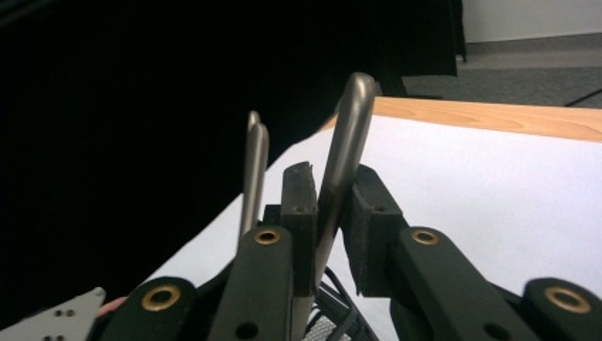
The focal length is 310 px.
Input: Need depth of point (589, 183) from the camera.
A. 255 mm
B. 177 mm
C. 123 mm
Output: A. 255 mm
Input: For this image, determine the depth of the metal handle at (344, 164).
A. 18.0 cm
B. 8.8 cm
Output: B. 8.8 cm
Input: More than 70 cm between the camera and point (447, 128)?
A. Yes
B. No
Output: B. No
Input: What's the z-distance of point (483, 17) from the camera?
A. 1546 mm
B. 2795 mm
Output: A. 1546 mm
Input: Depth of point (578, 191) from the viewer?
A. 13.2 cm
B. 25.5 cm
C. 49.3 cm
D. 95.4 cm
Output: B. 25.5 cm
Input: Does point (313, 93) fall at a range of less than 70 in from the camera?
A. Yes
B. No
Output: A. Yes
